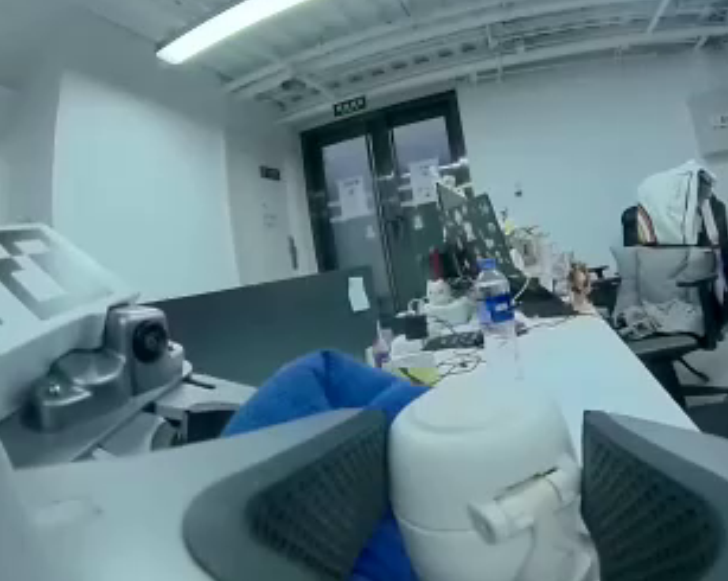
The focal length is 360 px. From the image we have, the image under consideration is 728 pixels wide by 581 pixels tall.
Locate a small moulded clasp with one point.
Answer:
(522, 508)

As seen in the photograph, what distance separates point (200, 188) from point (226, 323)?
271.2 centimetres

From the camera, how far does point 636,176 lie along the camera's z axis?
2.503 m

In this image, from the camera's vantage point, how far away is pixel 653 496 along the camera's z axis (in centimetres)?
6.2

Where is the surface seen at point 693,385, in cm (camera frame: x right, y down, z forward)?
(166.4, 58.1, 137.0)

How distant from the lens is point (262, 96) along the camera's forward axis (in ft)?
11.579

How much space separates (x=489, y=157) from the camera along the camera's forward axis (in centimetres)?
317.7

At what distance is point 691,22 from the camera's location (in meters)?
1.731

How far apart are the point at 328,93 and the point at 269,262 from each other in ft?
5.653

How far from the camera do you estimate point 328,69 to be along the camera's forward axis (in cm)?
310.5

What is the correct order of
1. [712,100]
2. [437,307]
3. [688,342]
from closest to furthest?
[688,342]
[437,307]
[712,100]

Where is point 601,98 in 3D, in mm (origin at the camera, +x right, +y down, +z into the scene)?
(2112, -1789, 2536)

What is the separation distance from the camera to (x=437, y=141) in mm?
3505

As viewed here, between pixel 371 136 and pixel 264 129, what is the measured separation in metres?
1.145

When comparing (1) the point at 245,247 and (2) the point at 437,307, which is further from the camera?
(1) the point at 245,247

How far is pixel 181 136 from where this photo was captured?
268.0cm

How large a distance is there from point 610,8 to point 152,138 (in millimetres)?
3723

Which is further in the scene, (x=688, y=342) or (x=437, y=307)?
(x=437, y=307)
